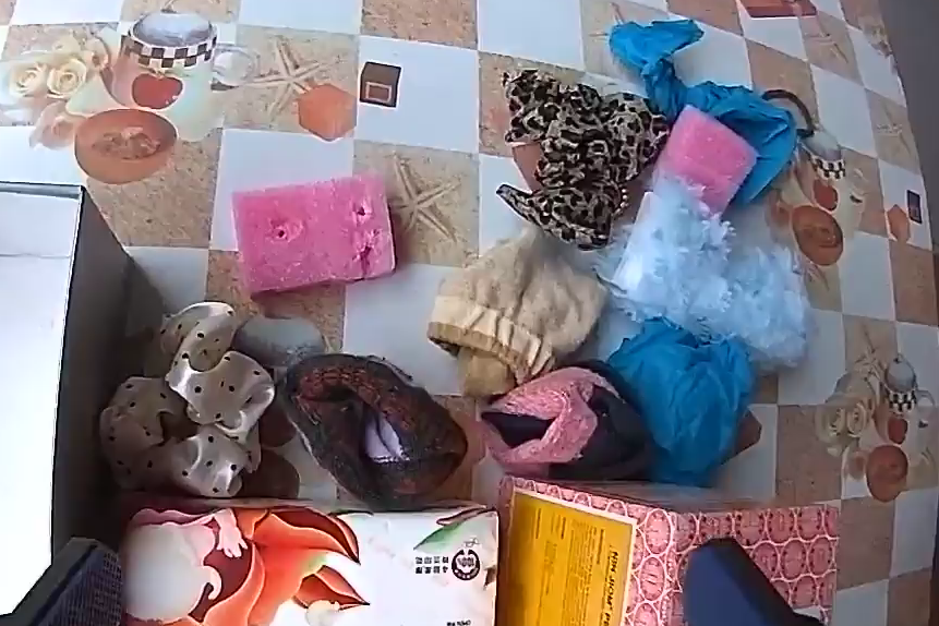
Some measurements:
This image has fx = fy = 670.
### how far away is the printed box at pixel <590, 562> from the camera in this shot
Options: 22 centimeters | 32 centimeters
22 centimeters

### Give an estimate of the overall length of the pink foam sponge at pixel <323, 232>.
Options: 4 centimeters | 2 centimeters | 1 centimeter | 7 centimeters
7 centimeters

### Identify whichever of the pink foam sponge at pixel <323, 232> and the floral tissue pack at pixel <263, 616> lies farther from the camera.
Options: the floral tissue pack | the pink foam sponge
the pink foam sponge

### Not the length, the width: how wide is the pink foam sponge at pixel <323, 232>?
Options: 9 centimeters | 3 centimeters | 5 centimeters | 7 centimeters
5 centimeters

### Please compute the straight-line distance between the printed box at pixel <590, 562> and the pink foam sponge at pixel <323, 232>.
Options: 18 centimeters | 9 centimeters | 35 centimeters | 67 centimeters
18 centimeters

